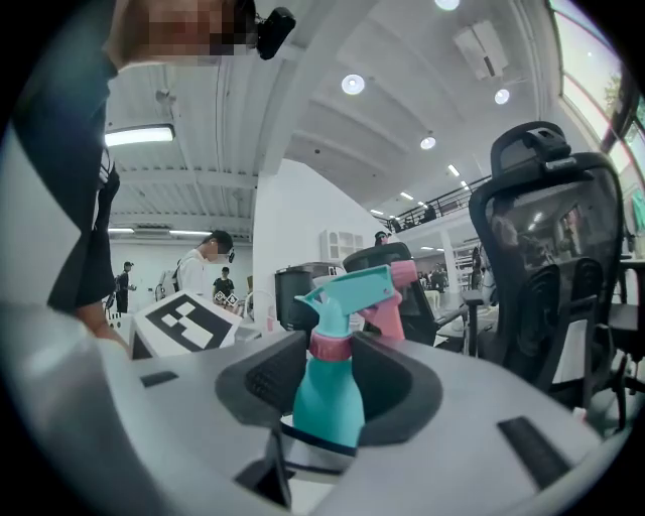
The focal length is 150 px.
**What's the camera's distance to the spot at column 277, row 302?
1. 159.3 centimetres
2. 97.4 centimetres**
1

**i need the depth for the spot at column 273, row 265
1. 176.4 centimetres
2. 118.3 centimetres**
1

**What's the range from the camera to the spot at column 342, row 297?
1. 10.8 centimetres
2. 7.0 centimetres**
1

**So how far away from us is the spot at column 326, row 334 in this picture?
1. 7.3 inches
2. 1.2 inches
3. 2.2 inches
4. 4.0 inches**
4

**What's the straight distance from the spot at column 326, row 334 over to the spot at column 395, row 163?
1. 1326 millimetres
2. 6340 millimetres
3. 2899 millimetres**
2

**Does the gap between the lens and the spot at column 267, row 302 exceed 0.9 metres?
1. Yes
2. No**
1

